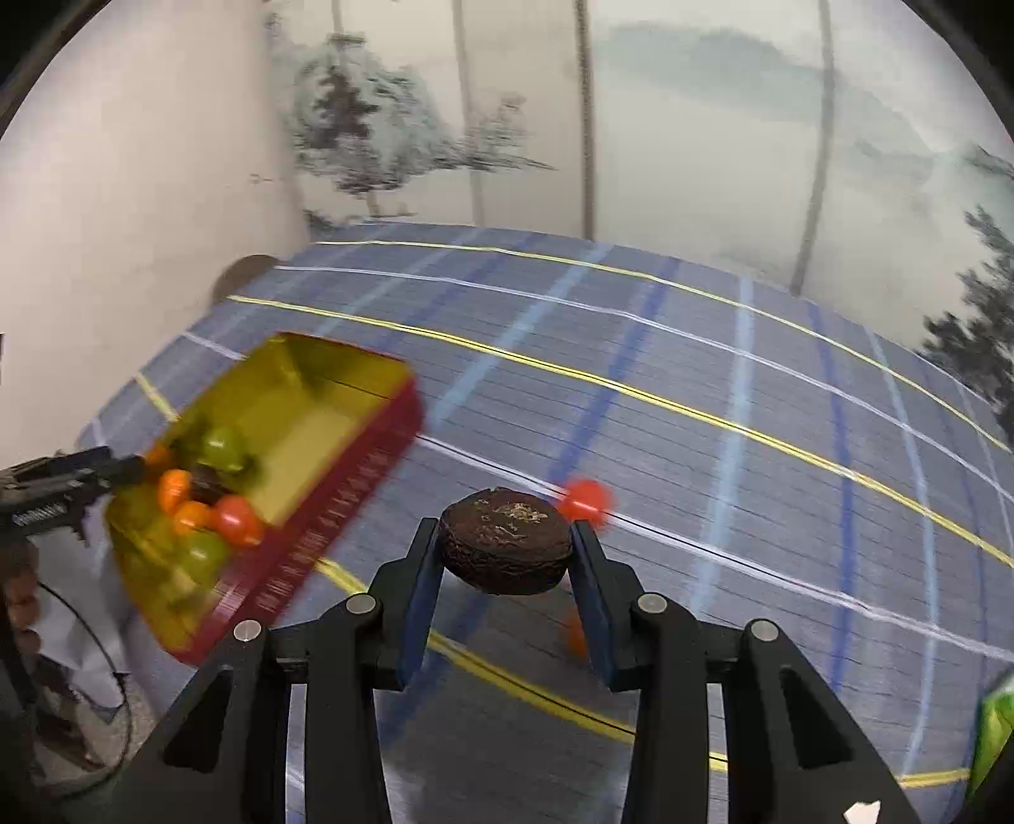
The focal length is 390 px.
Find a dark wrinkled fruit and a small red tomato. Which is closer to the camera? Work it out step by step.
Dark wrinkled fruit: at (505, 542), depth ≈ 10.5 cm
Small red tomato: at (586, 499), depth ≈ 19.6 cm
Depths: 10.5 < 19.6
Closer: dark wrinkled fruit
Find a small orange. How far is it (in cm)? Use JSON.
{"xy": [191, 516], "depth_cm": 19.3}
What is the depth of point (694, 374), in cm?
29.6
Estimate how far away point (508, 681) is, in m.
0.157
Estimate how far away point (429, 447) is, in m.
0.262
